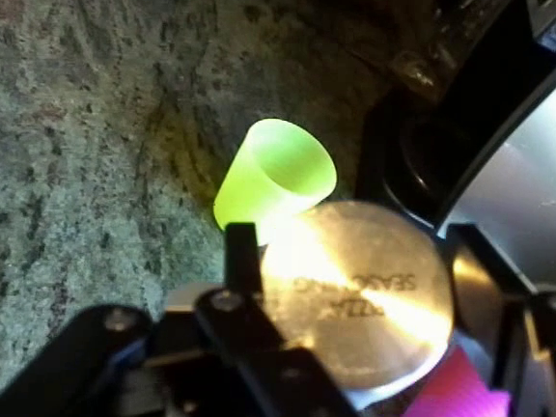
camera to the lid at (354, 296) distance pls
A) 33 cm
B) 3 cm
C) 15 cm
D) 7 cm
C

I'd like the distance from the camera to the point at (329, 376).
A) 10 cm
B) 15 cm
A

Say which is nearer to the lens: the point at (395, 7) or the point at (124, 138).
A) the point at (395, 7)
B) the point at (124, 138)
B

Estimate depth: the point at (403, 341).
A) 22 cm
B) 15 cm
B

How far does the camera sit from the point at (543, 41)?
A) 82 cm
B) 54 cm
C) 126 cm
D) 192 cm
B

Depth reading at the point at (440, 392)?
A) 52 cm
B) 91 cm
A

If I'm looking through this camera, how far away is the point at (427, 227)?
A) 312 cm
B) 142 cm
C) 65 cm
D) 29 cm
C

